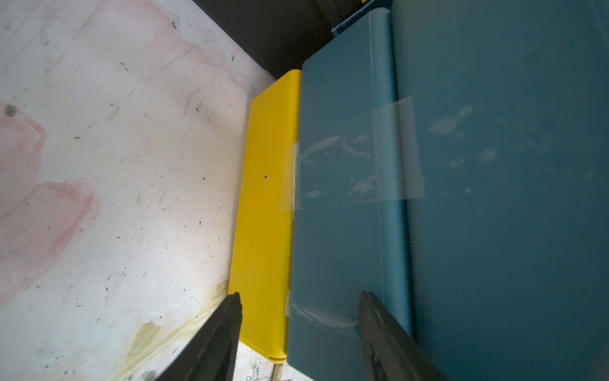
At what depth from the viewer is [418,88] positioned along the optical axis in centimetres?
11.1

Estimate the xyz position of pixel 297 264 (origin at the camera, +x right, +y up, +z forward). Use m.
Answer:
(-0.001, -0.050, 0.145)

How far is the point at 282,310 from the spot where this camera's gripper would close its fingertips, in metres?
0.064

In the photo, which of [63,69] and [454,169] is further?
[63,69]

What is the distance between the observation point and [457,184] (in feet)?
0.305

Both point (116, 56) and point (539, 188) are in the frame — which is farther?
point (116, 56)

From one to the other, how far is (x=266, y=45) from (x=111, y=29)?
12.9cm

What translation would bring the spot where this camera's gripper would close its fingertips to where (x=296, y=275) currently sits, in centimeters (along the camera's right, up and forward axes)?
(-0.2, -0.6, 4.9)

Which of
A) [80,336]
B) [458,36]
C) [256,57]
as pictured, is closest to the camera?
[458,36]

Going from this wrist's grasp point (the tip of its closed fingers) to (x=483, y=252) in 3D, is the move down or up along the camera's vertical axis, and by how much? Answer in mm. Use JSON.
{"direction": "up", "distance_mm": 26}

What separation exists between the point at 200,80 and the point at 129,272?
0.526 feet

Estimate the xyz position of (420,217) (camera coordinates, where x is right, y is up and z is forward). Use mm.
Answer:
(57, -14, 102)

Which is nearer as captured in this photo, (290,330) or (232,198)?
(290,330)

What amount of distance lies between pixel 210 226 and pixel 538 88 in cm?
21.1

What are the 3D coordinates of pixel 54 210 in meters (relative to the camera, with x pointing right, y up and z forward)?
(-0.143, -0.013, 0.124)

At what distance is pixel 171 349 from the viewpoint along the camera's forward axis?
0.155 m

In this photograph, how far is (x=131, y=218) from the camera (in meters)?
0.149

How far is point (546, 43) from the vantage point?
0.080 m

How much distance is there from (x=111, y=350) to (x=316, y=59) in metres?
0.229

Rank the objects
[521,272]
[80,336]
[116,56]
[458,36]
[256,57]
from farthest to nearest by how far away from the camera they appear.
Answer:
[256,57], [116,56], [80,336], [458,36], [521,272]

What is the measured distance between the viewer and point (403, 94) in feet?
0.383

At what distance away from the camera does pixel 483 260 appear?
0.274 feet

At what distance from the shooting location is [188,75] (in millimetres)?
193

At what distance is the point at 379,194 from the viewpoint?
0.114 meters

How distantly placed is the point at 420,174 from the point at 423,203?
0.013 meters

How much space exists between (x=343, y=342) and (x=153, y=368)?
0.133m

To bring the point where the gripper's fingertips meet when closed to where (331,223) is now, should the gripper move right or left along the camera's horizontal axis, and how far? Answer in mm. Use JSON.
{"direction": "right", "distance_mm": 19}
